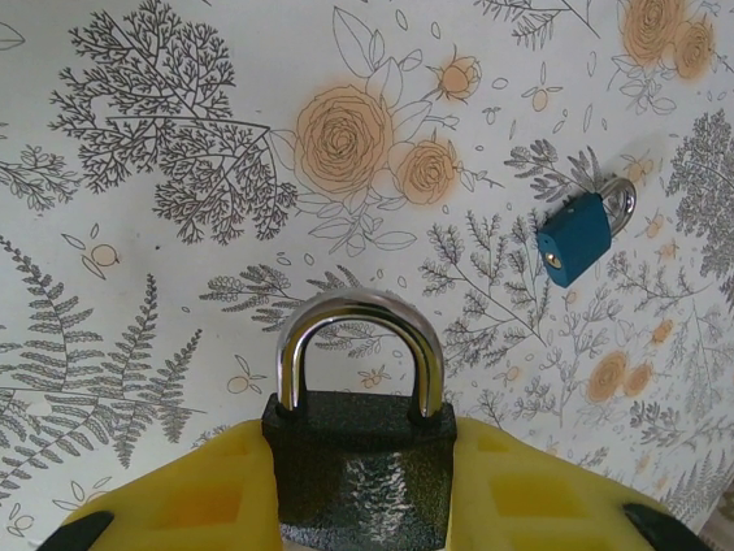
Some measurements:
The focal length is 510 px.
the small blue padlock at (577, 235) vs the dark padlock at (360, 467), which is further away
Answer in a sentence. From the camera's viewpoint, the farther of the small blue padlock at (577, 235) and the dark padlock at (360, 467) is the small blue padlock.
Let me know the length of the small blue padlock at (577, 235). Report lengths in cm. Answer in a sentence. The longest measurement of the small blue padlock at (577, 235) is around 6.3 cm.
